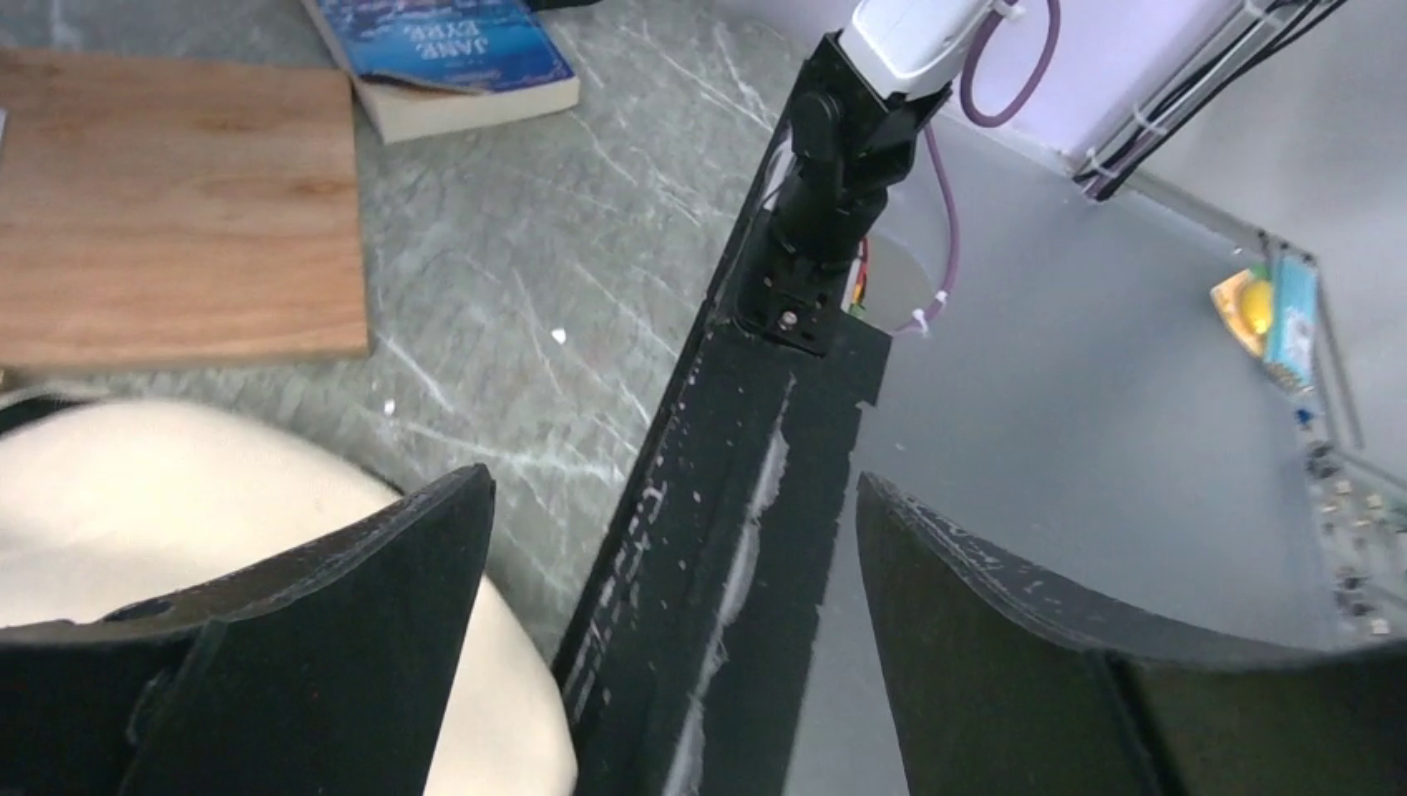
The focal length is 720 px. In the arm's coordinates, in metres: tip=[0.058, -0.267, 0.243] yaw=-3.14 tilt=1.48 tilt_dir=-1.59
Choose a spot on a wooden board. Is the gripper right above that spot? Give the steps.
Wooden board: pixel (183, 231)
Spot straight below the gripper: (545, 700)
Offset right in the picture ~ -0.228 m
Offset up in the picture ~ 0.219 m
Picture right, in the arm's axes = (cos(yaw), sin(yaw)) = (cos(-3.14), sin(-3.14)) = (-1.000, -0.002)
Picture up, in the arm's axes = (-sin(yaw), cos(yaw)) = (0.002, -1.000)
Move = offset right * picture right + offset up * picture up = -0.228 * (-1.000, -0.002) + 0.219 * (0.002, -1.000) = (0.228, -0.219) m
Target = tip + move = (0.058, -0.267) + (0.228, -0.219) = (0.286, -0.486) m
Length of the move = sqrt(0.228**2 + (-0.219)**2) = 0.316 m
Lined up (within 0.02 m)? 0.316 >= 0.02, so no
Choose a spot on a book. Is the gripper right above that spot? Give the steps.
Book: pixel (457, 65)
Spot straight below the gripper: (545, 700)
Offset right in the picture ~ -0.117 m
Offset up in the picture ~ 0.390 m
Picture right, in the arm's axes = (cos(yaw), sin(yaw)) = (cos(-3.14), sin(-3.14)) = (-1.000, -0.002)
Picture up, in the arm's axes = (-sin(yaw), cos(yaw)) = (0.002, -1.000)
Move = offset right * picture right + offset up * picture up = -0.117 * (-1.000, -0.002) + 0.390 * (0.002, -1.000) = (0.118, -0.390) m
Target = tip + move = (0.058, -0.267) + (0.118, -0.390) = (0.176, -0.657) m
Length of the move = sqrt(0.118**2 + (-0.390)**2) = 0.407 m
Lined up (within 0.02 m)? 0.407 >= 0.02, so no
